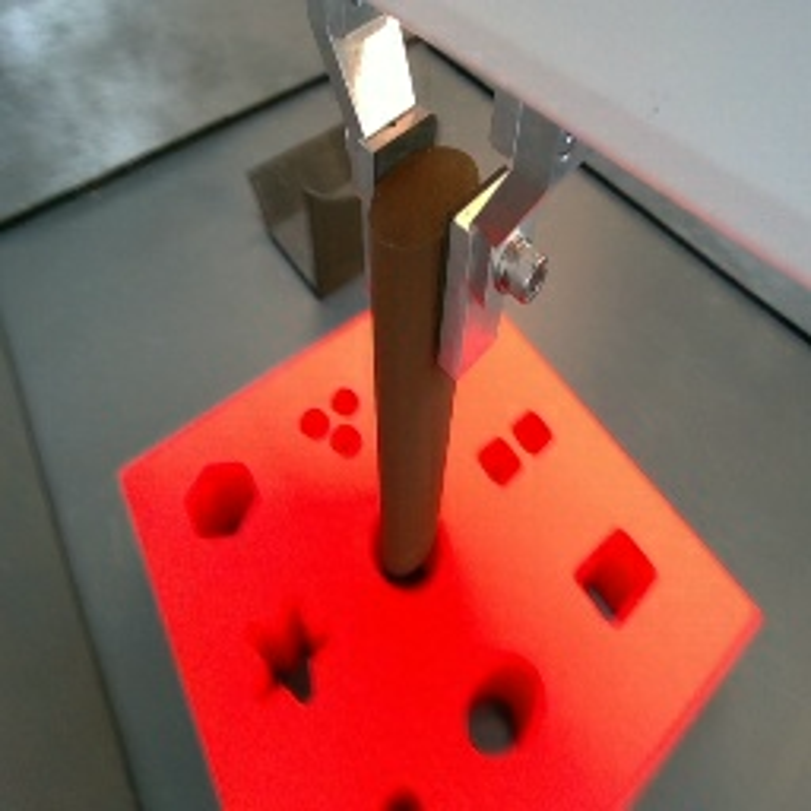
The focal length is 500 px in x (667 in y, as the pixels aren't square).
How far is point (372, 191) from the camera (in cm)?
12.3
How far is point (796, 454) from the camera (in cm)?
32.6
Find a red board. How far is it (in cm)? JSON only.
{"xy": [562, 597], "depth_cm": 22.7}
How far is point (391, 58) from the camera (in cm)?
11.8
